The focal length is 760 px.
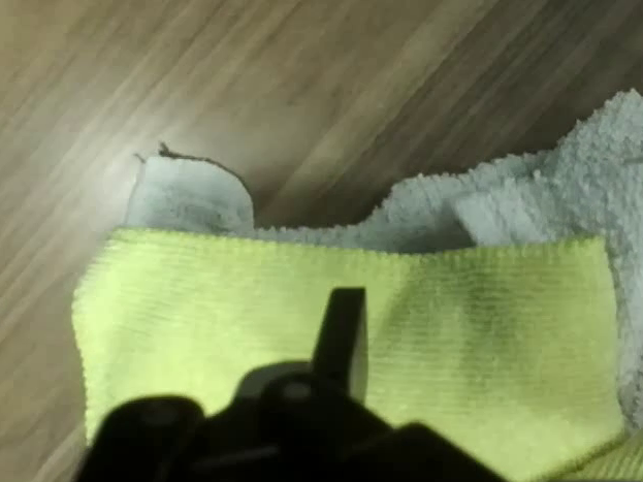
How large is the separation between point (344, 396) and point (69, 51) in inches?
6.97

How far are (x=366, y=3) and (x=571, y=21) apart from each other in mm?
65

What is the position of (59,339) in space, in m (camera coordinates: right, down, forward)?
(-0.085, 0.032, 0.267)

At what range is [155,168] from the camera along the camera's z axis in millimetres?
250

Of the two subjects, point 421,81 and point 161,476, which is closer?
point 161,476

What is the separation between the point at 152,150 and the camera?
252 mm

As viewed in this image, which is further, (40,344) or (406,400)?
(40,344)

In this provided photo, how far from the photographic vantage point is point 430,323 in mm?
175

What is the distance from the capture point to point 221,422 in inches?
4.69

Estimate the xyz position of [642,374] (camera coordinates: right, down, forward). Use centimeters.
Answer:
(7.7, 3.2, 17.5)

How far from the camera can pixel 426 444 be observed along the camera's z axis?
9.5 cm

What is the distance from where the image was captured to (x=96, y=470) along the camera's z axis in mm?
102

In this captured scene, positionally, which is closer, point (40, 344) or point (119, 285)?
point (119, 285)

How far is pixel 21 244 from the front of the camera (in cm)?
26.2

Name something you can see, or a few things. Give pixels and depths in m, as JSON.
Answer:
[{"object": "yellow towel", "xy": [477, 351], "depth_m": 0.169}]

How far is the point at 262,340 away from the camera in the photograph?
19.3 cm

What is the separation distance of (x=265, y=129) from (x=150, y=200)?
4.3 cm

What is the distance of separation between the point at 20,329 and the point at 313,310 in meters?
0.125
